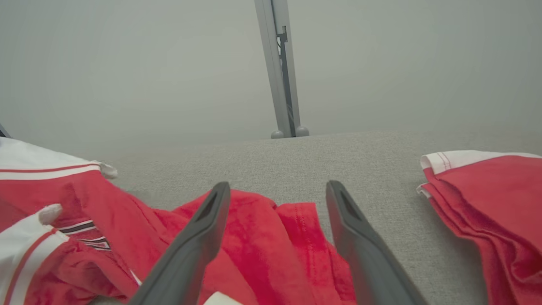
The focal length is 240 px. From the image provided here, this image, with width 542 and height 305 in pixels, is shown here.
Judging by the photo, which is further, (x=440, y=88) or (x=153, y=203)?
(x=440, y=88)

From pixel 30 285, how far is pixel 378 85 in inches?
27.42

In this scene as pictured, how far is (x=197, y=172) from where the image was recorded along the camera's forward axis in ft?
1.121

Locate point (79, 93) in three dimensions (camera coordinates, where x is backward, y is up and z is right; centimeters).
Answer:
(-73.0, 17.8, -58.0)

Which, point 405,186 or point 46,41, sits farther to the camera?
point 46,41

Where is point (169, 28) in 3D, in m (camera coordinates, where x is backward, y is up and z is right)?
(-0.604, 0.304, -0.249)

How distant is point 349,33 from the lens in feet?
1.859

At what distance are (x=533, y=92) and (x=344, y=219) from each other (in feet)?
2.667

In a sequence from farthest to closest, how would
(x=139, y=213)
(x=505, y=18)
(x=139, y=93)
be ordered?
(x=139, y=93) → (x=505, y=18) → (x=139, y=213)

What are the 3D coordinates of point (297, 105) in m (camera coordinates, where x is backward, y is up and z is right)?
(-0.681, 0.132, 0.073)

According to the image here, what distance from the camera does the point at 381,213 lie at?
0.221 metres

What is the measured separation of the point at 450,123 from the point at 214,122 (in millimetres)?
665

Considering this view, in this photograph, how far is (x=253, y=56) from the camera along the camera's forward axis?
0.617m

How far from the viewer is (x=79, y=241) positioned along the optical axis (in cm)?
16.7

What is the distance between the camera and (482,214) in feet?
0.509

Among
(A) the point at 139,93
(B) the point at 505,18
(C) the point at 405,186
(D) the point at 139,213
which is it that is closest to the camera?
(D) the point at 139,213

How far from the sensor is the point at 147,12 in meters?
0.591

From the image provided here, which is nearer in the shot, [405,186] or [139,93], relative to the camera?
[405,186]

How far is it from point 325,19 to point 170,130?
1.766ft

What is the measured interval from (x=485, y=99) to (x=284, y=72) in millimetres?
521

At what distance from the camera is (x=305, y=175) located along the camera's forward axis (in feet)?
0.959

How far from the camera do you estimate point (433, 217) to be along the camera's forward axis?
20.8 cm

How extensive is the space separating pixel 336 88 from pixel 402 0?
22.5 cm
